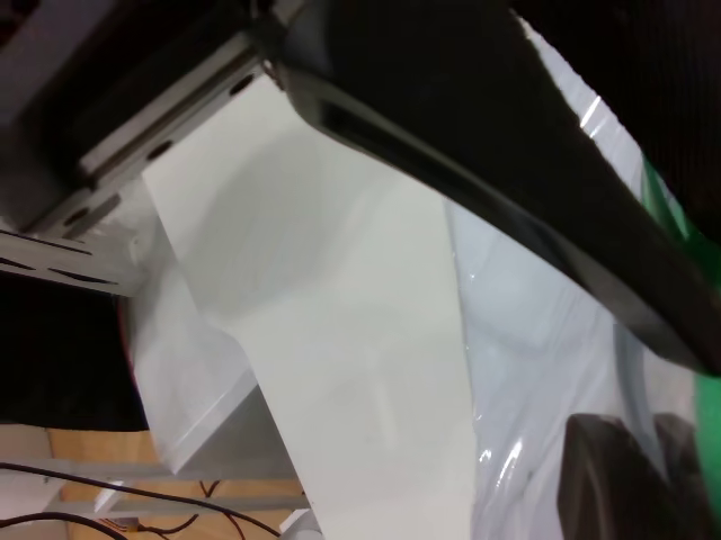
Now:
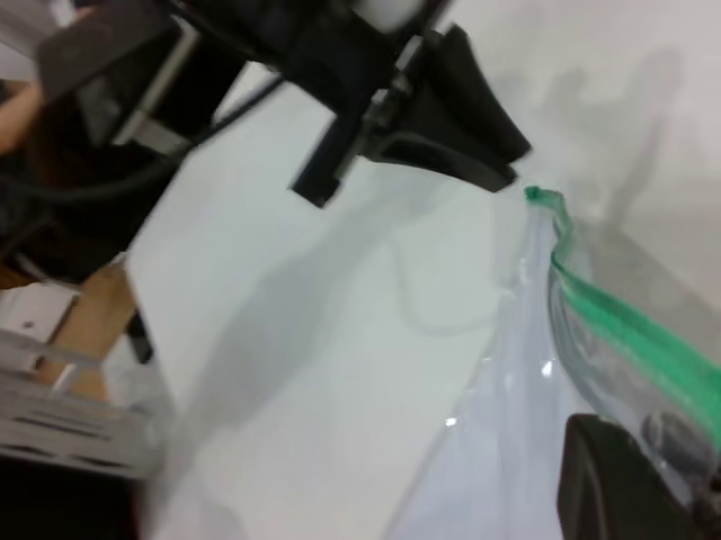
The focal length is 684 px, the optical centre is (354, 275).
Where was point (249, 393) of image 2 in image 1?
[249, 213]
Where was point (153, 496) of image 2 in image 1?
[136, 315]
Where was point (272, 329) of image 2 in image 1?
[276, 140]
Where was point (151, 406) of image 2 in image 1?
[131, 224]
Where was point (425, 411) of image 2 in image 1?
[466, 244]
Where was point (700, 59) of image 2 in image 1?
out of view
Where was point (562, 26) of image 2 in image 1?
out of view
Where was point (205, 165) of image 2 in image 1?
out of view
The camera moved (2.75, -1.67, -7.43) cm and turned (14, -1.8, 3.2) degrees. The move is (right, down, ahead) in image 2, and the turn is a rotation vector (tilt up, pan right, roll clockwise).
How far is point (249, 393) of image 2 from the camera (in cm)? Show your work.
Same point in image 1: (249, 213)
Lens distortion: small
Corrected for the turn = (249, 213) rotated by (-14, 1.8, -3.2) degrees = (272, 386)
Shift in x = 272 - 249 = 23 px
Pixels from centre = 272 - 354 = -82 px
Depth = (focal length × move right - pixels from centre × move ahead) / shift = (684 × 2.75 - (-82) × (-7.43)) / 23 = (1881 - 609.26) / 23 = 1271.74 / 23 = 55.3 cm
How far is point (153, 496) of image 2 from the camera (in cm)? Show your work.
Same point in image 1: (136, 315)
Lens distortion: small
Corrected for the turn = (136, 315) rotated by (-14, 1.8, -3.2) degrees = (157, 500)
Shift in x = 157 - 153 = 4 px, too small to triangulate
Depth ≈ 111.4 cm
